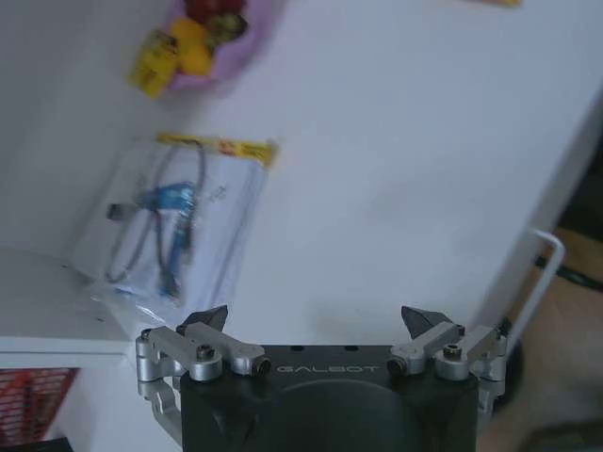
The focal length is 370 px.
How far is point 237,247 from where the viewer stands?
36.5cm

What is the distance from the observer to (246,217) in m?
0.37
